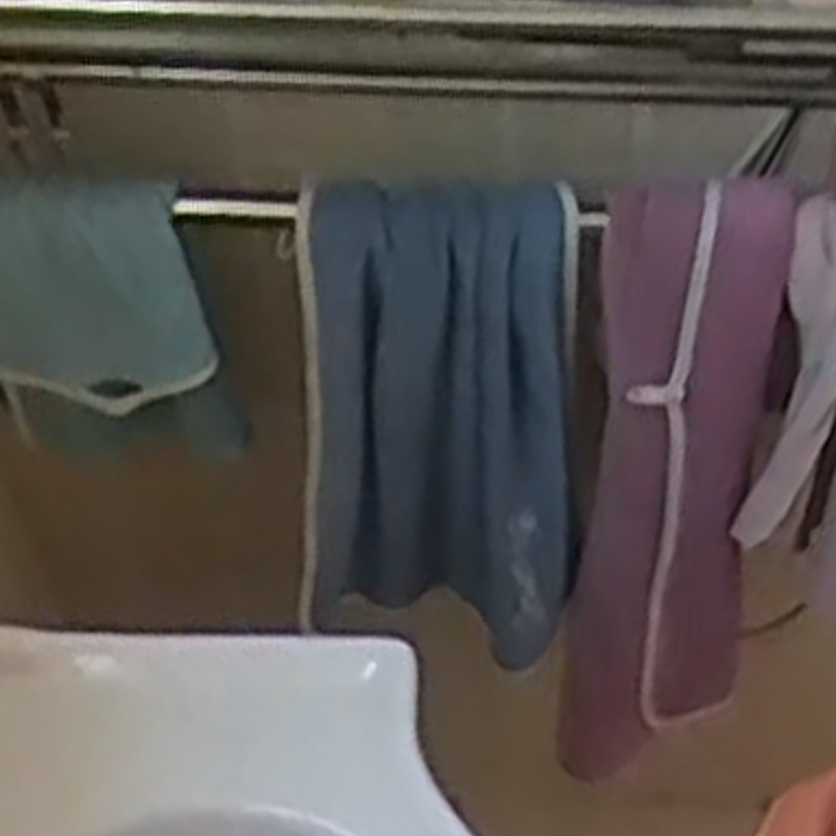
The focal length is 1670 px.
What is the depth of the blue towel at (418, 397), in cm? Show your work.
Opposite edges: (504, 184), (501, 667)
Real size ≈ 27.1 cm
Apparent size = √((504 − 501)² + (667 − 184)²) = 483 px
Depth = focal length × real size / apparent size = 1670 × 27.1 / 483 = 93.7 cm
